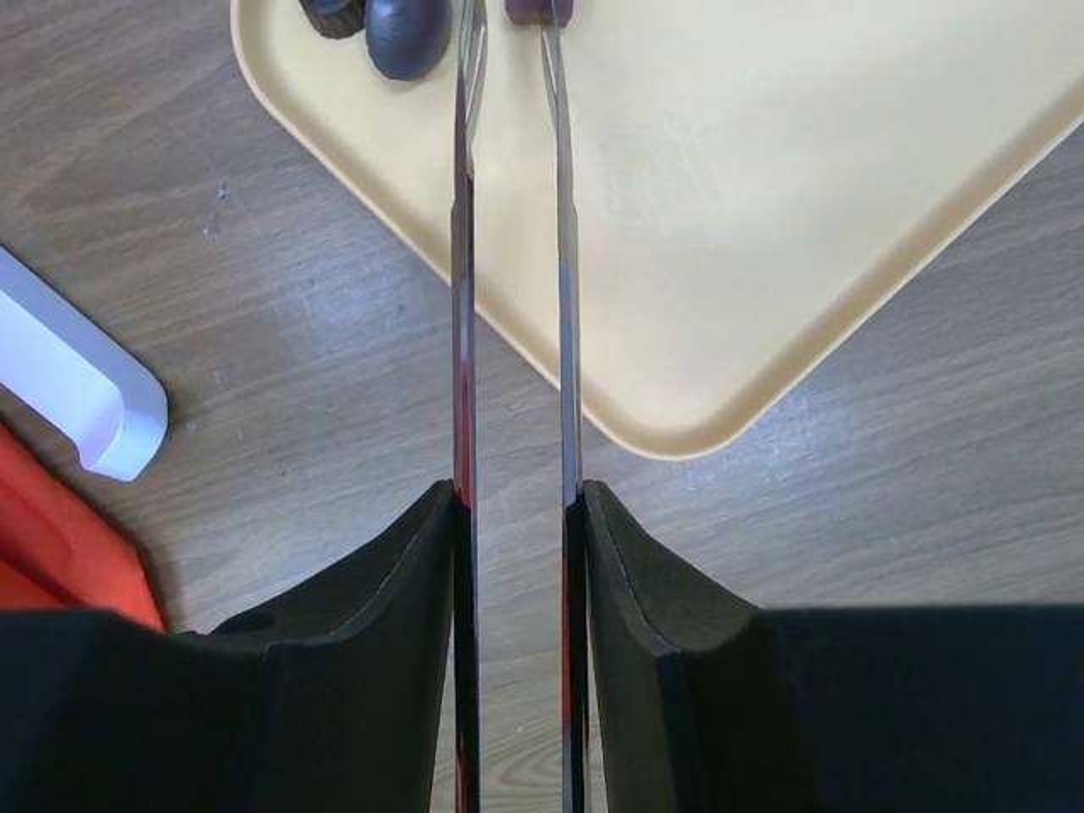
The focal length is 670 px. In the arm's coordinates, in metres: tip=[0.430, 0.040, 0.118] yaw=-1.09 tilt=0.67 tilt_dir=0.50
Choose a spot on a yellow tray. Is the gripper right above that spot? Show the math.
Yellow tray: at (785, 153)
Going straight down, the gripper lands at: (534, 407)
Gap right in the image ≈ 0.086 m
Gap up in the image ≈ 0.088 m
Image right, in the arm's axes = (cos(yaw), sin(yaw)) = (cos(-1.09), sin(-1.09)) = (0.462, -0.887)
Image up, in the arm's axes = (-sin(yaw), cos(yaw)) = (0.887, 0.462)
Move = gap right * image right + gap up * image up = 0.086 * (0.462, -0.887) + 0.088 * (0.887, 0.462) = (0.118, -0.036) m
New position = tip + move = (0.430, 0.040) + (0.118, -0.036) = (0.548, 0.004) m
Length of the move = sqrt(0.118^2 + (-0.036)^2) = 0.123 m
Lined up (within 0.02 m)? 0.123 >= 0.02, so no
